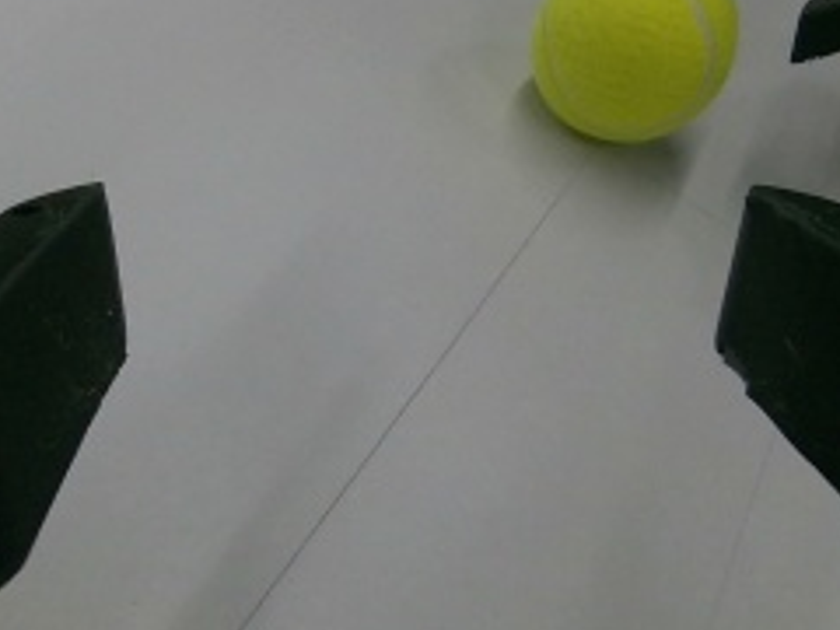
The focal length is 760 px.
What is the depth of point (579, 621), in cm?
18.0
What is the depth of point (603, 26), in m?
0.235
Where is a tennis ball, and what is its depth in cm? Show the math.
Position in the image: (635, 26)
Edges: (533, 40), (733, 40)
Span in the image = 733 - 533 = 200 px
Actual span ≈ 6.2 cm
Depth = focal length × actual span / span in the image = 760 × 6.2 / 200 = 23.6 cm
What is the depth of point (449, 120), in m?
0.269
